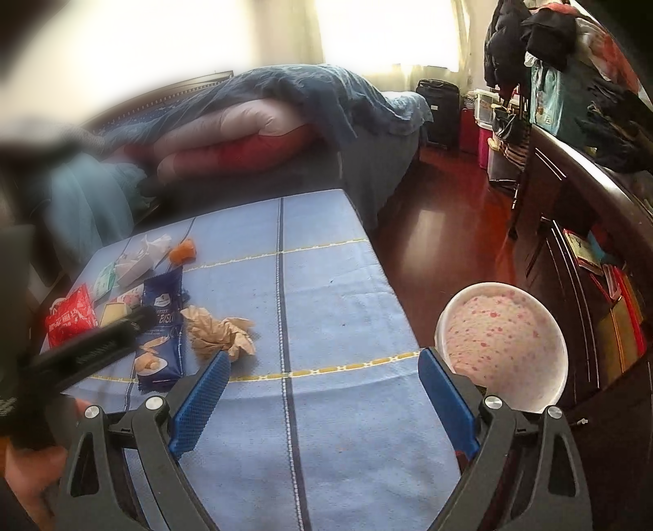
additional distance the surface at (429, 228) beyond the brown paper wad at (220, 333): 0.994 m.
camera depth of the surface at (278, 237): 0.323 m.
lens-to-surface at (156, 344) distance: 0.202 m.
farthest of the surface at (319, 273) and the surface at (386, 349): The surface at (319, 273).
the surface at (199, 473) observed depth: 0.127 m.
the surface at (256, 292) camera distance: 0.254 m.
